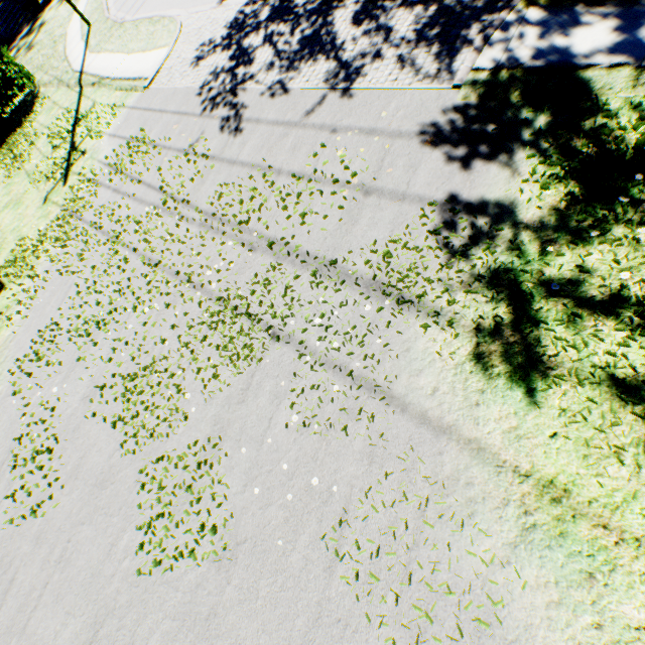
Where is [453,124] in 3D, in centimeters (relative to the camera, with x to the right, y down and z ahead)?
(202, -306, 498)

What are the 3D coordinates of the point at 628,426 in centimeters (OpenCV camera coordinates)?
(278, 95, 293)

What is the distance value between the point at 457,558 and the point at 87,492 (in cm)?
545

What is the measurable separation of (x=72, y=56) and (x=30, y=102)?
2.92 metres

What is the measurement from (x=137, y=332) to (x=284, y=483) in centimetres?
410

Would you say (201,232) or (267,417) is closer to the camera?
(267,417)

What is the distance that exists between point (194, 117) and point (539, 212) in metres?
8.44

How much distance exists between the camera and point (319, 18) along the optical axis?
24.8 ft

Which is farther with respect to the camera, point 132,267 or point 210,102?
point 210,102

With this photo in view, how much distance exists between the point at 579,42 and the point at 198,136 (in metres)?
7.51

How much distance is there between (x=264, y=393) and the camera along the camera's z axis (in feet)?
14.9

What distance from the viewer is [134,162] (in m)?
8.63

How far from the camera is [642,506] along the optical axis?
2711 mm

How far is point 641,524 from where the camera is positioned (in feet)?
8.78

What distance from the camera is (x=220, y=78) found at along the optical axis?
28.1ft

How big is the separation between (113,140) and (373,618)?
42.0 ft

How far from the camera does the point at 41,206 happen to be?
33.3 feet

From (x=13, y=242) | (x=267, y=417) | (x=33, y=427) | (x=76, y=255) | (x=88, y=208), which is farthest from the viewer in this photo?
(x=13, y=242)

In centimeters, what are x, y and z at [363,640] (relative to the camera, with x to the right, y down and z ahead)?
(39, 306, 311)

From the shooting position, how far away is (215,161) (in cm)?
721

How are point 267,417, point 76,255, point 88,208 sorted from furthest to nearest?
point 88,208 → point 76,255 → point 267,417

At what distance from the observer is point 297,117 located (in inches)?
260

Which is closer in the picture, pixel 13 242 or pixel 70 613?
pixel 70 613
